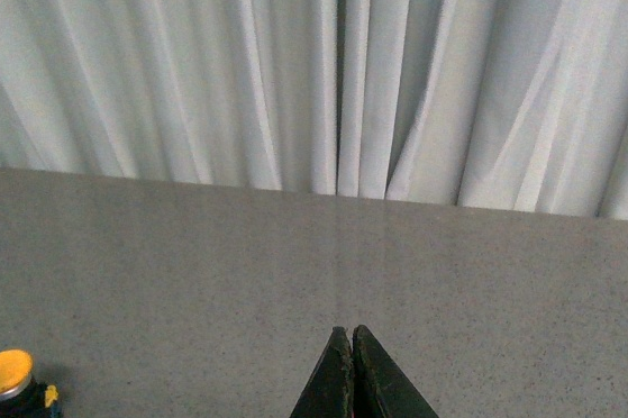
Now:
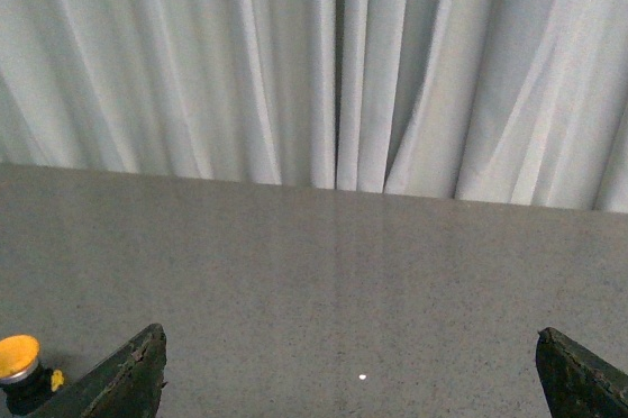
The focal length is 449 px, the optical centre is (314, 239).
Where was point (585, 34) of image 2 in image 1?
[591, 40]
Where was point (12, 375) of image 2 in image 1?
[5, 392]
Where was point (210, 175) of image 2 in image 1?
[209, 181]
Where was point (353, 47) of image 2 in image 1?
[354, 52]
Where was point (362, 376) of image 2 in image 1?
hidden
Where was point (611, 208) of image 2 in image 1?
[617, 216]
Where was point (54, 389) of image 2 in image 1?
[47, 405]
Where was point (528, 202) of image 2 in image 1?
[532, 209]
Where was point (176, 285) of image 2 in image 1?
[174, 295]
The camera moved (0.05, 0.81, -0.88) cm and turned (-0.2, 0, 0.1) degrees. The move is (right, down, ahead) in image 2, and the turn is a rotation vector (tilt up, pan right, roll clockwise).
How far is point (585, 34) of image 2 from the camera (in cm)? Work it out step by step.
In image 1: (591, 40)
Lens distortion: small
With the camera's turn undone = (591, 40) rotated by (0.2, 0, -0.1) degrees = (591, 38)
Parallax in x = 591 - 585 = 6 px, too small to triangulate
Estimated depth ≈ 49.6 cm
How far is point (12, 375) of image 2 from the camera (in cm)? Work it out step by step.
In image 1: (5, 392)
Lens distortion: small
With the camera's turn undone = (5, 392) rotated by (0.2, 0, -0.1) degrees = (6, 391)
Parallax in y = 391 - 375 = 16 px
Pixels from centre = 391 - 239 = 152 px
Depth = (focal length * move down - pixels from centre * move ahead) / parallax = (449 * 0.81 - 152 * (-0.88)) / 16 = (363.69 - (-133.76)) / 16 = 497.45 / 16 = 31.1 cm
